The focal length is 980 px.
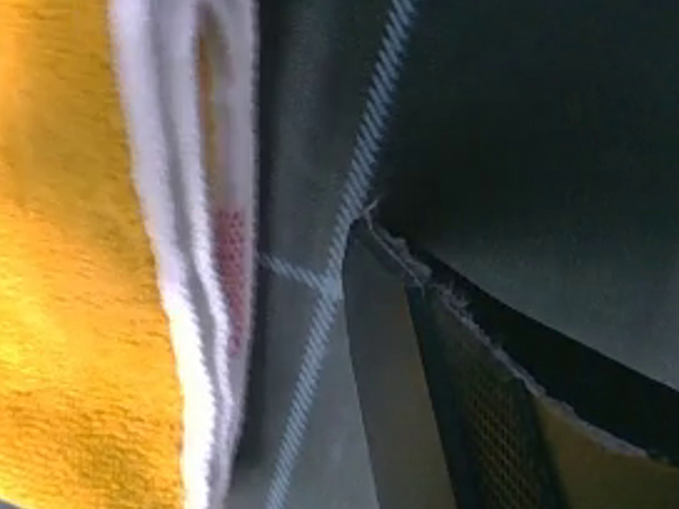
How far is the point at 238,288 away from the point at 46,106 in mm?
41

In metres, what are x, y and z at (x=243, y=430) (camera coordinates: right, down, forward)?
(-0.018, 0.032, 0.185)

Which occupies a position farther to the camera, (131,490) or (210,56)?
(131,490)

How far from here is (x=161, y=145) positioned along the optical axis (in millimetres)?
127

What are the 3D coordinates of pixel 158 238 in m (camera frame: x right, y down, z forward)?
(-0.025, -0.002, 0.136)

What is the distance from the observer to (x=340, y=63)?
0.468 feet

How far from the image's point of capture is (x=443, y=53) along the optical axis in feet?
0.451

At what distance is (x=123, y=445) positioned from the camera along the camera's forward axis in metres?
0.165

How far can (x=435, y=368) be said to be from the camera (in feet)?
0.367

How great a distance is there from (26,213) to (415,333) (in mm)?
66

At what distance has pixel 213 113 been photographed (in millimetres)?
138

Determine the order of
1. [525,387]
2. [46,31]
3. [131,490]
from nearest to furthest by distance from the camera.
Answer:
[525,387] < [46,31] < [131,490]

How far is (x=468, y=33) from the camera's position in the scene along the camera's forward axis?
0.443 ft

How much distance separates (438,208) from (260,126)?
3.0cm

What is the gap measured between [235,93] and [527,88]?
4.0cm

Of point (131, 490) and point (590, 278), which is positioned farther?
point (131, 490)

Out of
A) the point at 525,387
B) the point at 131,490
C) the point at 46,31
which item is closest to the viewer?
the point at 525,387

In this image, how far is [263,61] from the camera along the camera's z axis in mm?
146

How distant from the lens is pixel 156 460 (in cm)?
16.4

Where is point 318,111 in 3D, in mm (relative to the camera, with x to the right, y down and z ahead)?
(-3, -22, 148)

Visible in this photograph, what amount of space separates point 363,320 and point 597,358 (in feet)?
0.171

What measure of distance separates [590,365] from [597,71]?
0.047 metres

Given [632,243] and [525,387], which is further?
[632,243]
